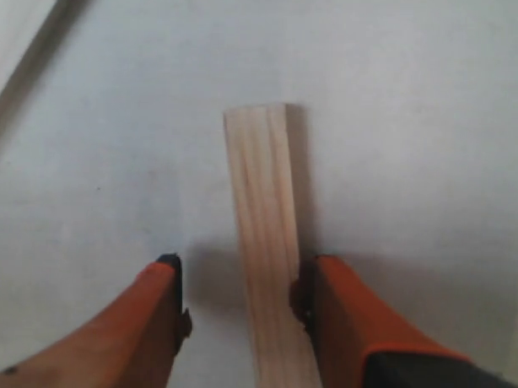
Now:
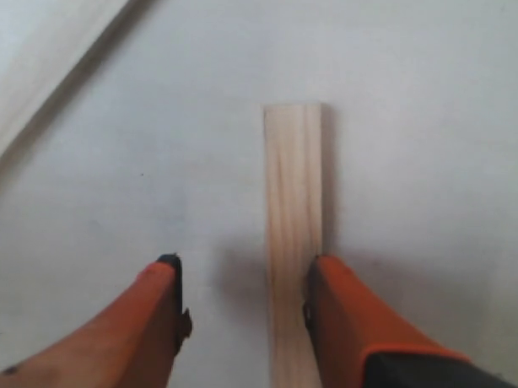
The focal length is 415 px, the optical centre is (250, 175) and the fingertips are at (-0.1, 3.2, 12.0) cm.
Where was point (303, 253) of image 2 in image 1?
[278, 255]
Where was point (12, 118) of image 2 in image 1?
out of view
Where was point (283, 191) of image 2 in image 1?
[252, 196]
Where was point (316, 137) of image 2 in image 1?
[280, 141]
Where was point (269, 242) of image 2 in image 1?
[242, 247]
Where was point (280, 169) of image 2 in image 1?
[247, 174]
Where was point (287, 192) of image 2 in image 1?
[256, 198]
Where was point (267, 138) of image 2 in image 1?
[229, 144]
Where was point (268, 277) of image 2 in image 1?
[244, 281]
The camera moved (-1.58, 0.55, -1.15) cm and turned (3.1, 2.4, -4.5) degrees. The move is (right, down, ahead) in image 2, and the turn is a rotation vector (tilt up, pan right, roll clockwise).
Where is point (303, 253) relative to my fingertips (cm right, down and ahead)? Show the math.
Match in image 1: (278, 255)
Lens distortion: small
With the camera's turn undone = (278, 255) rotated by (-3.1, -2.4, 4.5) degrees = (254, 280)
Disparity in x = 254 − 303 = -49 px
Pixels from centre = 254 − 250 = 4 px
Depth = (focal length × move right − pixels from centre × move ahead) / disparity = (415 × (-1.58) − 4 × (-1.15)) / (-49) = (-655.7 − (-4.6)) / (-49) = -651.1 / (-49) = 13.3 cm
Right of the camera = (x − centre x) × depth / focal length = (303 − 250) × 13.3 / 415 = 1.7 cm
Down from the camera = (y − centre y) × depth / focal length = (253 − 175) × 13.3 / 415 = 2.5 cm
Offset = (right, down, depth) − fingertips = (1.7, 2.5, 13.3) − (-0.1, 3.2, 12.0) = (1.8, -0.7, 1.3) cm
Between the fingers? maybe
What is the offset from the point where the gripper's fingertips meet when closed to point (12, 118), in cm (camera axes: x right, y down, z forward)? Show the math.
Match in image 1: out of view, so can't triangulate
Estimated depth ≈ 13.6 cm
Right of the camera = (x − centre x) × depth / focal length = (12 − 250) × 13.6 / 415 = -7.8 cm
Down from the camera = (y − centre y) × depth / focal length = (118 − 175) × 13.6 / 415 = -1.9 cm
Offset = (right, down, depth) − fingertips = (-7.8, -1.9, 13.6) − (-0.1, 3.2, 12.0) = (-7.7, -5.1, 1.6) cm
Between the fingers? no
